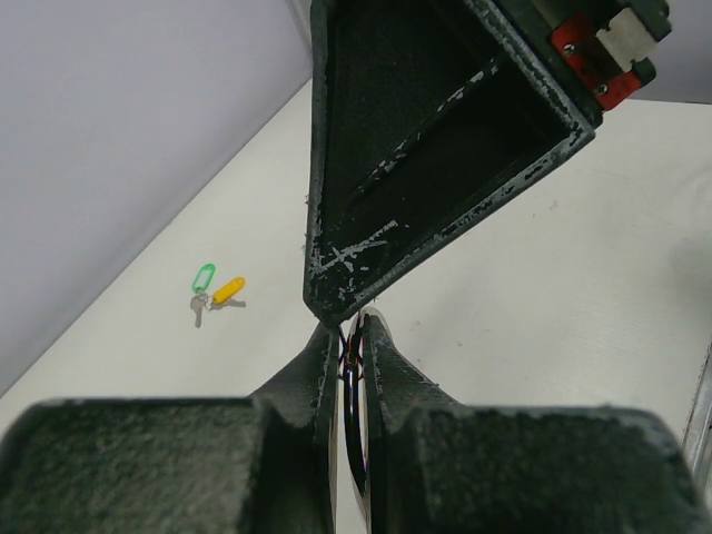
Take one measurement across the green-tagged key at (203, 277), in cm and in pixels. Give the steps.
Actual size ≈ 4.6 cm
Endpoints: (196, 292), (211, 263)
Apparent size = √((211 - 196)² + (292 - 263)²) = 33 px
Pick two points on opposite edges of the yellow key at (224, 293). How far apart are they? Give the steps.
Actual size ≈ 4.9 cm
Endpoints: (212, 302), (244, 280)
Apparent size = √((244 - 212)² + (302 - 280)²) = 39 px
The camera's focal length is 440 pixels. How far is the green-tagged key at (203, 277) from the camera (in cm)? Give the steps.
Distance from the camera = focal length · actual size / apparent size = 440 · 4.6 / 33 = 61.3 cm
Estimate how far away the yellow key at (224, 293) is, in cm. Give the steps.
Distance from the camera = focal length · actual size / apparent size = 440 · 4.9 / 39 = 55.3 cm
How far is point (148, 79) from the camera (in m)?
0.64
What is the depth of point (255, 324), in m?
0.52
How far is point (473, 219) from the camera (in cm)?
10.4
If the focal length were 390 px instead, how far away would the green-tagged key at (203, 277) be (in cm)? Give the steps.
Distance from the camera = focal length · actual size / apparent size = 390 · 4.6 / 33 = 54.4 cm
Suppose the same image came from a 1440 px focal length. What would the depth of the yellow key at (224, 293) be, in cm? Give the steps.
Distance from the camera = focal length · actual size / apparent size = 1440 · 4.9 / 39 = 180.9 cm
